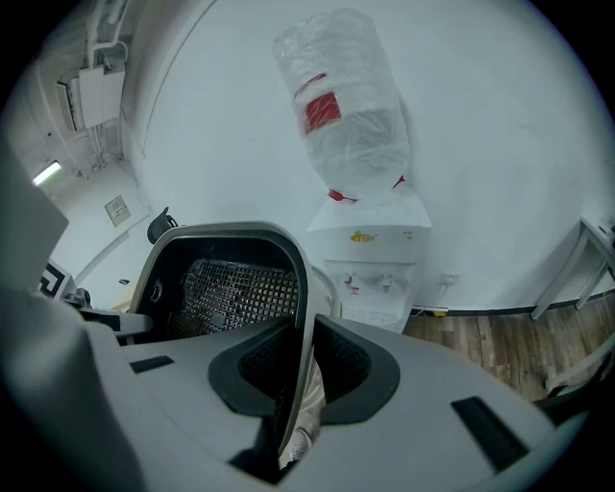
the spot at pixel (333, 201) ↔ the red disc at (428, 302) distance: not found
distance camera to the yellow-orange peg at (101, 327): can't see any yellow-orange peg
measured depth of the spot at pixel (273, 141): 0.530 m
